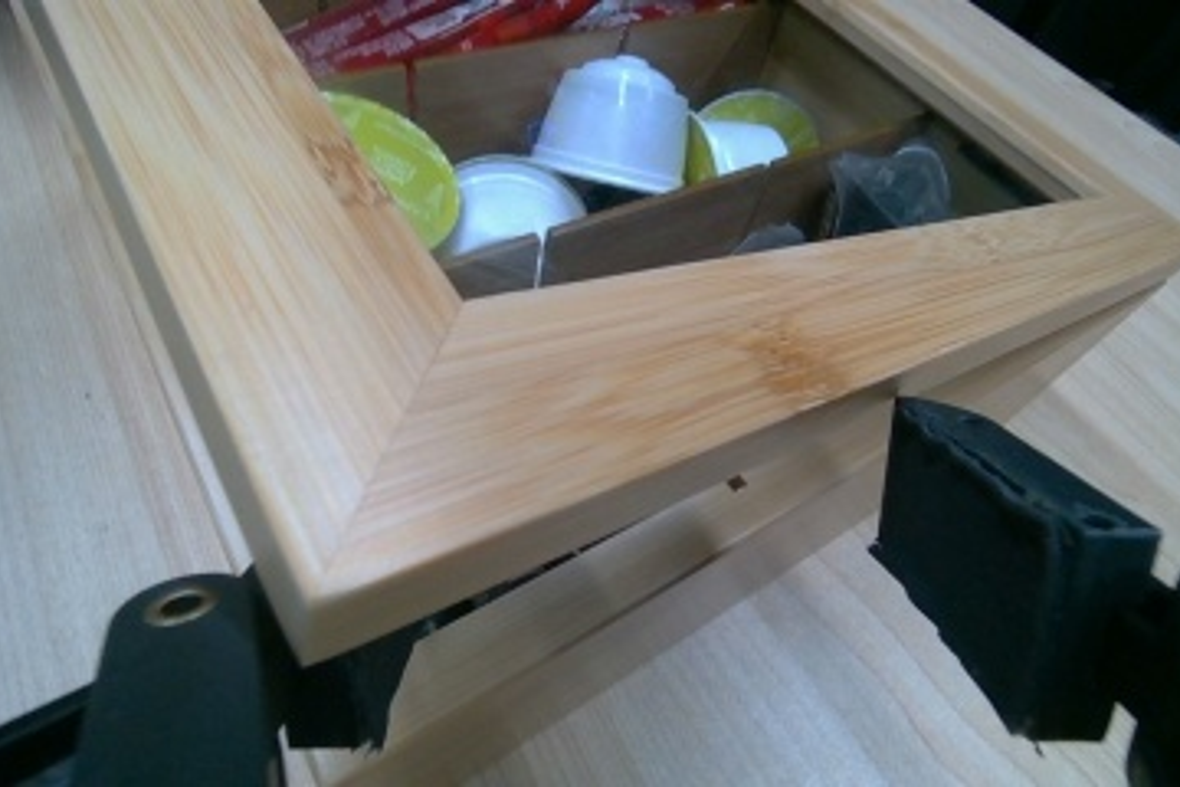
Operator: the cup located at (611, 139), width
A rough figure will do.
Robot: 4 cm
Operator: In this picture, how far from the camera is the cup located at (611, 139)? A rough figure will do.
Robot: 19 cm
